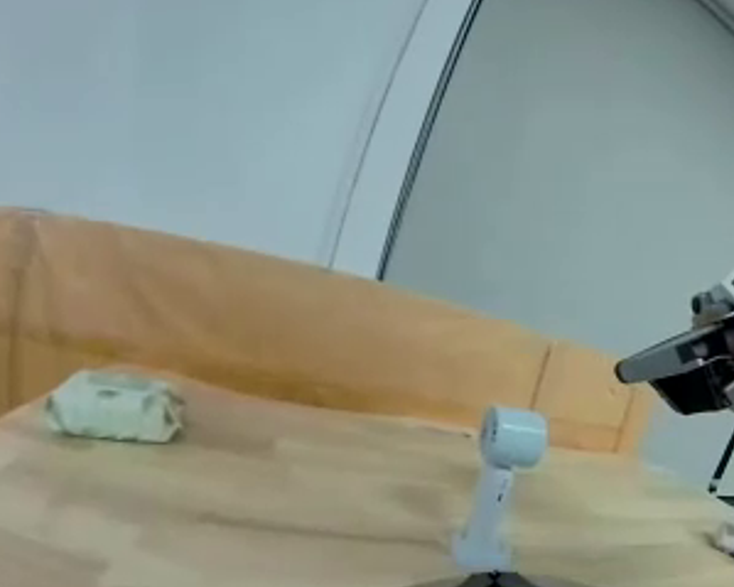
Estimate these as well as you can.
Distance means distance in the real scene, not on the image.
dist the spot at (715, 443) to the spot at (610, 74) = 1.60 meters.
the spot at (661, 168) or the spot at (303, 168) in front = The spot at (303, 168).
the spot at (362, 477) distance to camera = 0.48 meters.
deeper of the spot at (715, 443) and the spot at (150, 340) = The spot at (715, 443).
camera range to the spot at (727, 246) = 1.05 meters.
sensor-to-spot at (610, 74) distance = 1.06 meters.
